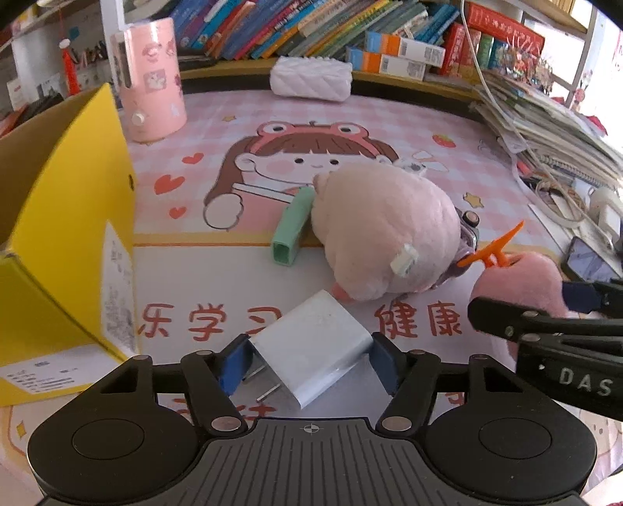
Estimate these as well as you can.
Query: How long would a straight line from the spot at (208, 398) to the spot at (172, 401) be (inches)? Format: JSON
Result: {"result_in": 3.6}
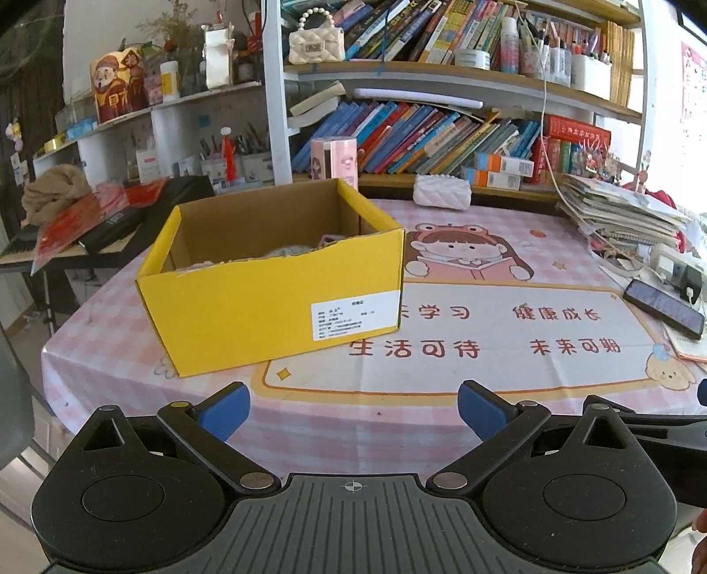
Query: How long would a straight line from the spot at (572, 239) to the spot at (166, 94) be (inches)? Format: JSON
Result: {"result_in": 42.5}
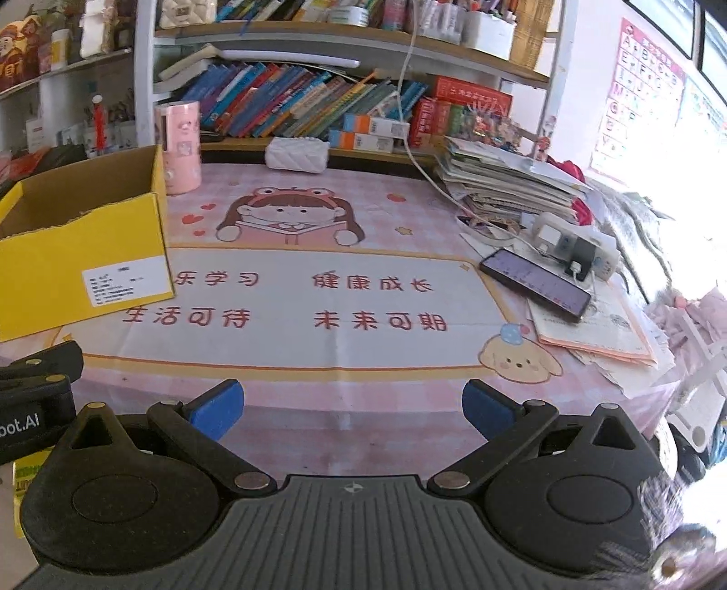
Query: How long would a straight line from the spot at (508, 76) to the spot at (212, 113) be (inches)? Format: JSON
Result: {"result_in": 29.1}
